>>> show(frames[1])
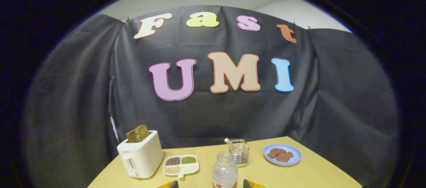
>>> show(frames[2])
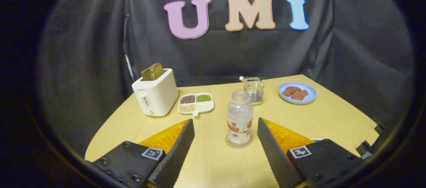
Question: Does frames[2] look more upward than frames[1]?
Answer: No.

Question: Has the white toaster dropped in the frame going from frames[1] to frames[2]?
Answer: No.

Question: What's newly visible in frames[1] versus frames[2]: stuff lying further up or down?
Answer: Up.

